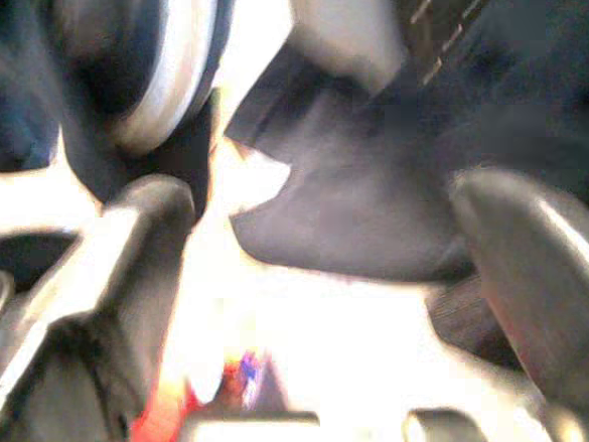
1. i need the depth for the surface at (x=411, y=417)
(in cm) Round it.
Approx. 7 centimeters.
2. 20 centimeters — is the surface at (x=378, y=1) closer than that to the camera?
No.
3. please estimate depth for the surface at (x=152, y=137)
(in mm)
Approx. 379 millimeters.
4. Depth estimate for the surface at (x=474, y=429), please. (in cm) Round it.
Approx. 6 centimeters.
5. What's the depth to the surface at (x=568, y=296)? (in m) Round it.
Approx. 0.07 meters.
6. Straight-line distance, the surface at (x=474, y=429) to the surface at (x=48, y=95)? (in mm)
Approx. 335 millimeters.
